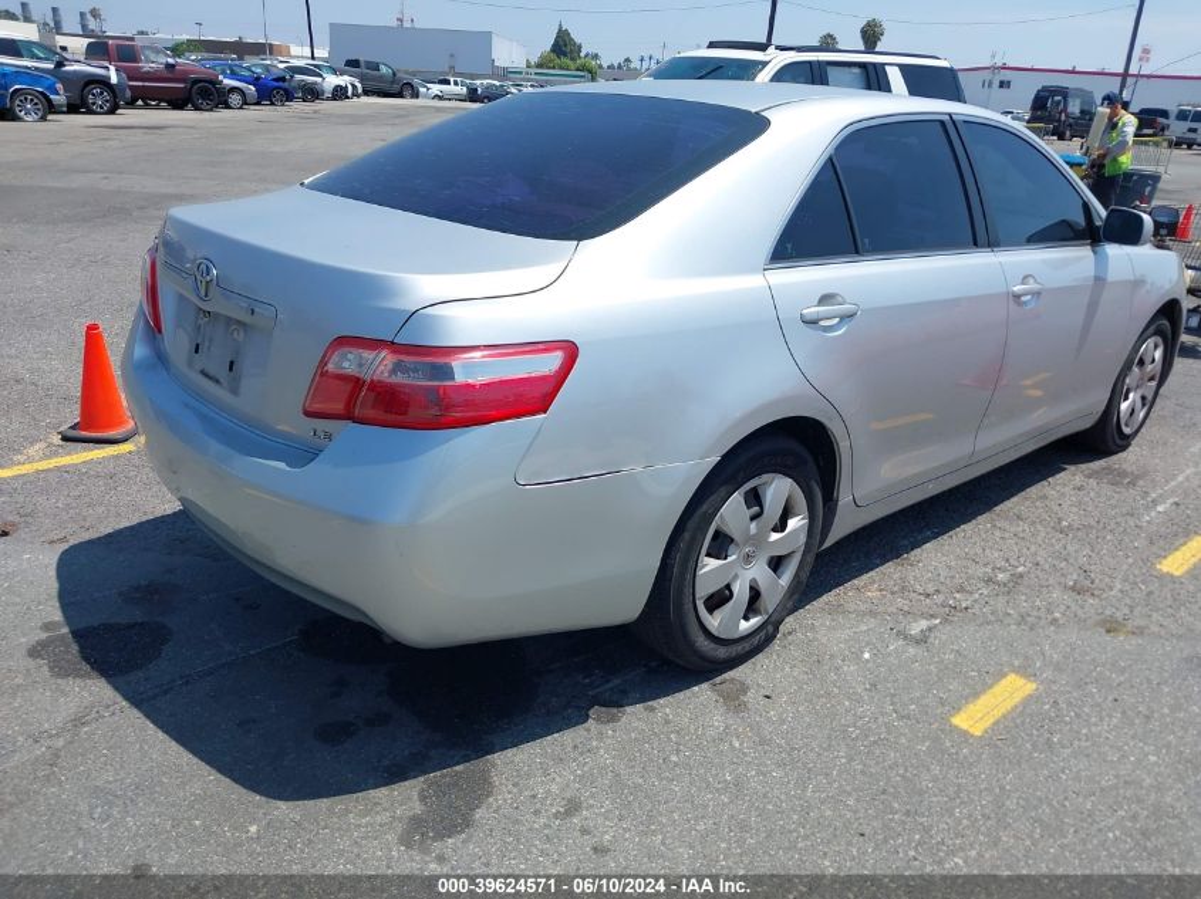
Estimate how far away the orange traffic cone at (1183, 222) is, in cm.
878.9
